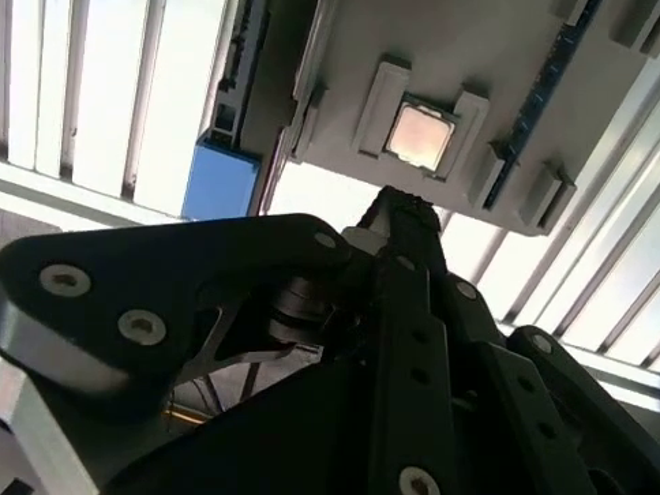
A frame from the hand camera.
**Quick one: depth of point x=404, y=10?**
Approximately 28.1cm.

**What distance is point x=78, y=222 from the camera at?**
Approximately 37.7cm.

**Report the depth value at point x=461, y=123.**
Approximately 30.2cm.

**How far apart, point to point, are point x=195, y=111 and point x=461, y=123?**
Approximately 15.7cm.

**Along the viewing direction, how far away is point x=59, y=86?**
Approximately 33.1cm.

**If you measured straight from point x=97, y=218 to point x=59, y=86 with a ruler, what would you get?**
Approximately 8.9cm.

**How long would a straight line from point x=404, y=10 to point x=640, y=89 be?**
Approximately 14.4cm.

